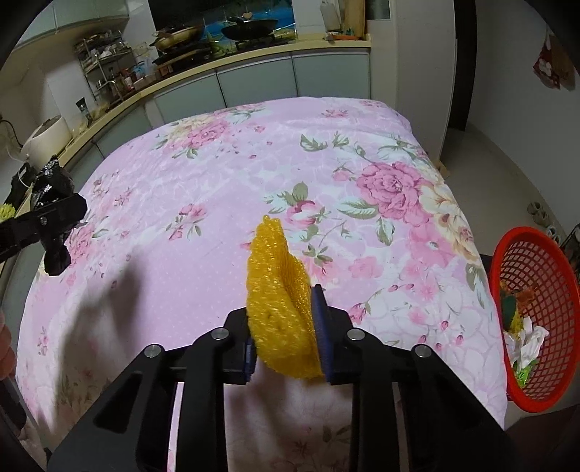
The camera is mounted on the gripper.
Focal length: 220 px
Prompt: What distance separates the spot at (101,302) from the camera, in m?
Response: 0.160 metres from the camera.

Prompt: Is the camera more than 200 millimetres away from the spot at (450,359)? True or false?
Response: false

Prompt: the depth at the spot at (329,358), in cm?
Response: That's 6.8 centimetres.

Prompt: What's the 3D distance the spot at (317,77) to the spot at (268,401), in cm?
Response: They're about 116.1 centimetres apart.

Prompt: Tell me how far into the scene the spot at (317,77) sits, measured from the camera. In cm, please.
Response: The depth is 86.4 centimetres.

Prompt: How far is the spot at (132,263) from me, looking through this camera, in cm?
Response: About 18.4 centimetres from the camera.

